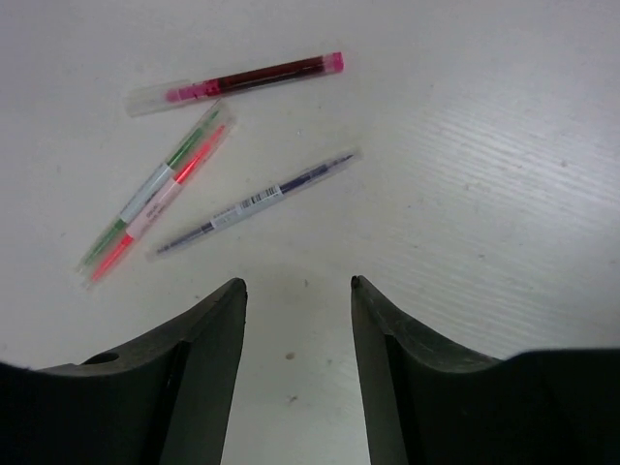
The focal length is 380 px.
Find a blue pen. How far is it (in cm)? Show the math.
Position in the image: (255, 203)
Edge pixels: (154, 254), (358, 151)
Size in the image = √((358 - 154)² + (254 - 151)²) = 229 px
True size ≈ 14.7 cm
Depth = focal length × true size / size in the image = 380 × 14.7 / 229 = 24.4 cm
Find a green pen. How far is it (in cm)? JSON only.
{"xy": [203, 128], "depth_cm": 23.6}
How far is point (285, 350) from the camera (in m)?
0.236
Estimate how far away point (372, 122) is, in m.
0.219
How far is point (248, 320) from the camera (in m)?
0.240
